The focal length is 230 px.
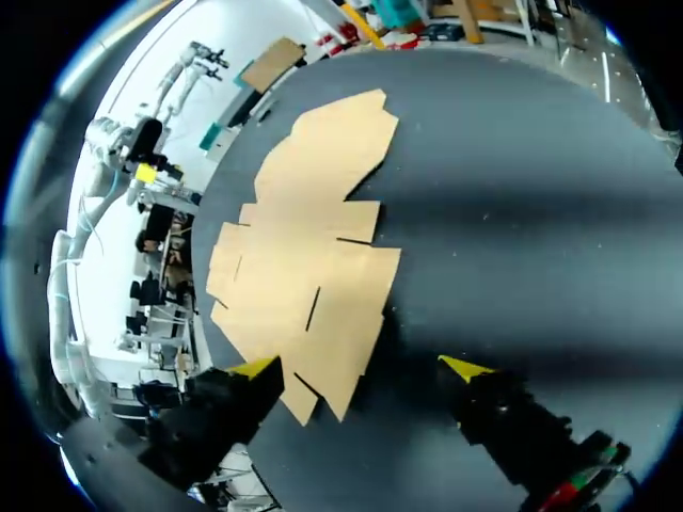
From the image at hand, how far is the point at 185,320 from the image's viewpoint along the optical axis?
8.454ft

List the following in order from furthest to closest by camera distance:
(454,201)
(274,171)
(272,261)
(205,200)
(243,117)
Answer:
(243,117) → (205,200) → (274,171) → (272,261) → (454,201)

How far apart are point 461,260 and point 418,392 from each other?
0.099 metres

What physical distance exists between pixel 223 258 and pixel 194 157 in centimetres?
290.2

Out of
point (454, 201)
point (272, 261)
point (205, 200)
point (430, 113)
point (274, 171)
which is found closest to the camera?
point (454, 201)

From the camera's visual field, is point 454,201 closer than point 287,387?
Yes

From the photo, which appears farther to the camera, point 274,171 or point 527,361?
point 274,171

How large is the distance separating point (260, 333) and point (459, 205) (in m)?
0.254

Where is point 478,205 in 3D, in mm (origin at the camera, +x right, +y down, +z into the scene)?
(91, -51, 144)

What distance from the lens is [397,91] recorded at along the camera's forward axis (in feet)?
0.710

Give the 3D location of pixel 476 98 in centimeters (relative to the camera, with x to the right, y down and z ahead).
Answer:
(12.5, -18.3, 15.5)

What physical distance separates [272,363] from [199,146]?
2.952 m

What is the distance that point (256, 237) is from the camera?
301 mm

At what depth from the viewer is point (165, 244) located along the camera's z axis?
1.324 m

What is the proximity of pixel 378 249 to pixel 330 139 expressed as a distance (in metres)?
0.183

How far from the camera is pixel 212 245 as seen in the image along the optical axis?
42.6cm

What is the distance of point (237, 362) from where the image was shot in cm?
28.0

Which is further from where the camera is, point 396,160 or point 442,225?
point 396,160

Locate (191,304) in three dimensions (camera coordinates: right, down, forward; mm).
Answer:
(-2093, 389, 2238)

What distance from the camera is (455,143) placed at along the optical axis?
6.39 inches

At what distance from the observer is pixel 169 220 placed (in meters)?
1.465

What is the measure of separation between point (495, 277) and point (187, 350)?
3507mm

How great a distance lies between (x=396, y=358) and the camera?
156 millimetres
